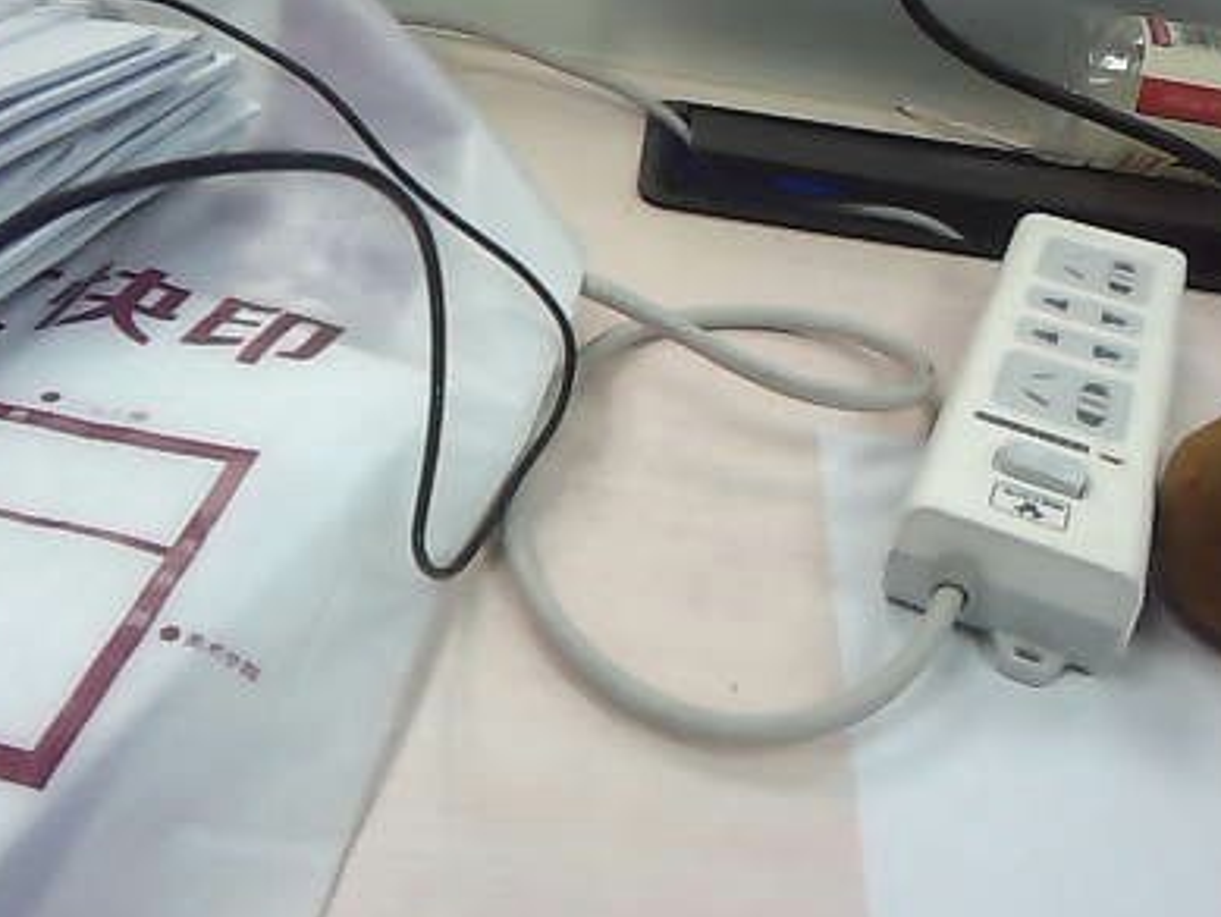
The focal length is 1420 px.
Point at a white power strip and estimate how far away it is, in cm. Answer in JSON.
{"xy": [1034, 497], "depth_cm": 34.2}
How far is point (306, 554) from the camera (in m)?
0.301
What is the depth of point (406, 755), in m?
0.297
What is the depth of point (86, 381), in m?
0.336
